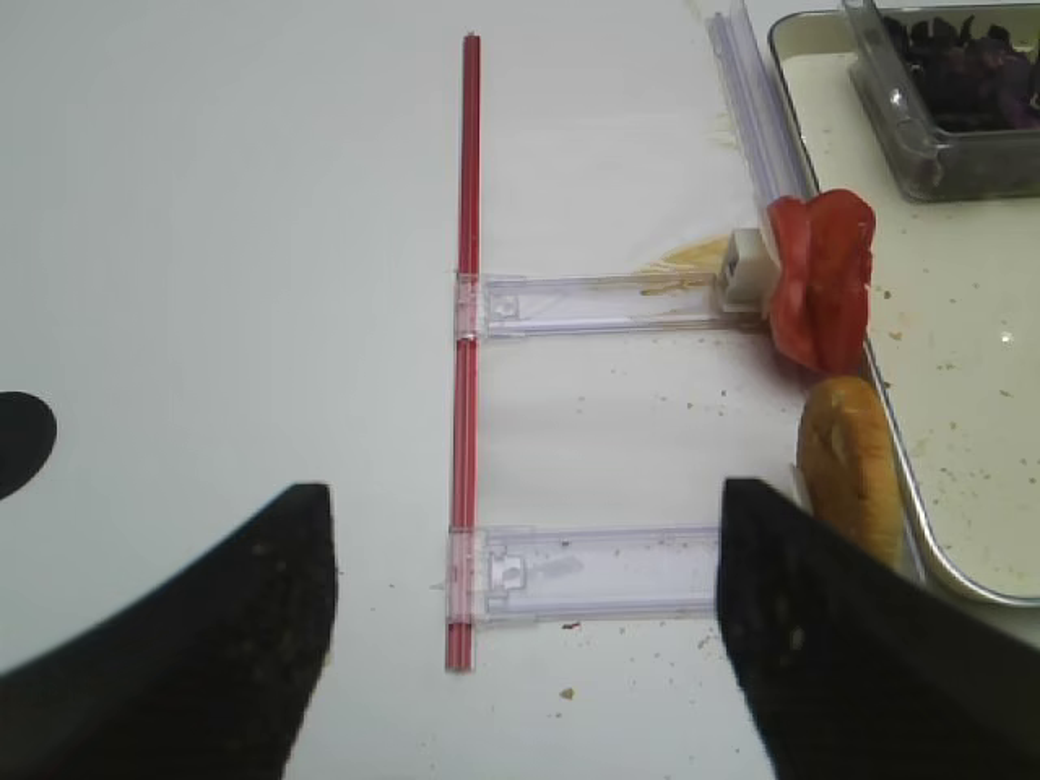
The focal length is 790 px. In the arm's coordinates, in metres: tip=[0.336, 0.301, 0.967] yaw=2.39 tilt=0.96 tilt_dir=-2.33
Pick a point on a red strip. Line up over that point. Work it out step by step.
Red strip: at (463, 447)
Spot straight below the gripper: (518, 746)
Offset right in the image ≈ -0.024 m
Offset up in the image ≈ 0.124 m
Image right, in the arm's axes = (cos(yaw), sin(yaw)) = (cos(2.39), sin(2.39)) = (-0.731, 0.683)
Image up, in the arm's axes = (-sin(yaw), cos(yaw)) = (-0.683, -0.731)
Move = offset right · image right + offset up · image up = -0.024 · (-0.731, 0.683) + 0.124 · (-0.683, -0.731) = (-0.067, -0.107) m
Target = tip + move = (0.336, 0.301) + (-0.067, -0.107) = (0.269, 0.194) m
Distance to move = √((-0.067)² + (-0.107)²) = 0.126 m
Already lined up (within 0.02 m)? 0.126 ≥ 0.02, so no
